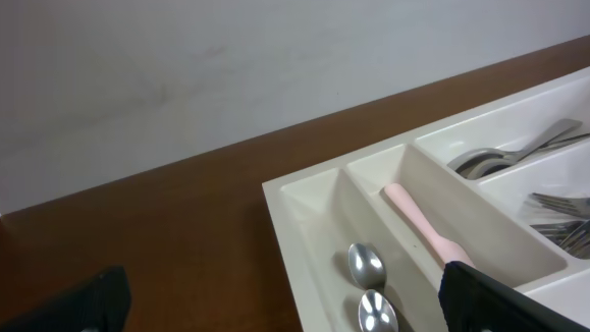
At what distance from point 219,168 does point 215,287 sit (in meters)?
0.253

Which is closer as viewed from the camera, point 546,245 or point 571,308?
point 571,308

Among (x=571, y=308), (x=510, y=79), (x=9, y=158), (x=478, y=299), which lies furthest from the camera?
(x=9, y=158)

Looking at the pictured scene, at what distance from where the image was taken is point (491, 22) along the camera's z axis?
22.95 inches

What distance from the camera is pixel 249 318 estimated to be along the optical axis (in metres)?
0.290

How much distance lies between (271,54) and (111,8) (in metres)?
0.259

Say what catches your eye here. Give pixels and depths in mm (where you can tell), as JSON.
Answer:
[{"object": "pink handle", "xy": [420, 223], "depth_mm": 322}, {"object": "small spoons", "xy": [370, 285]}]

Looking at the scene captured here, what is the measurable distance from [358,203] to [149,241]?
0.278 meters

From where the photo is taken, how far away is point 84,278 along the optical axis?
0.397 metres

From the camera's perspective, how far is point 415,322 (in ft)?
0.801

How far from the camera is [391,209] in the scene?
0.356 meters

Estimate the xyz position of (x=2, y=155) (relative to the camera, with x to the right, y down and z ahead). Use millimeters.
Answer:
(-534, -20, 585)

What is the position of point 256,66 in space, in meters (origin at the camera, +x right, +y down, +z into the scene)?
(-0.067, -0.171, 0.568)

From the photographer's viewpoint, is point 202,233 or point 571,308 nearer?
point 571,308

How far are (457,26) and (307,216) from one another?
1.485 feet

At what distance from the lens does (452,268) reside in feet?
0.299

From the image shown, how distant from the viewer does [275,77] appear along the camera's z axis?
57.9cm

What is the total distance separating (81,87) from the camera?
54.7cm
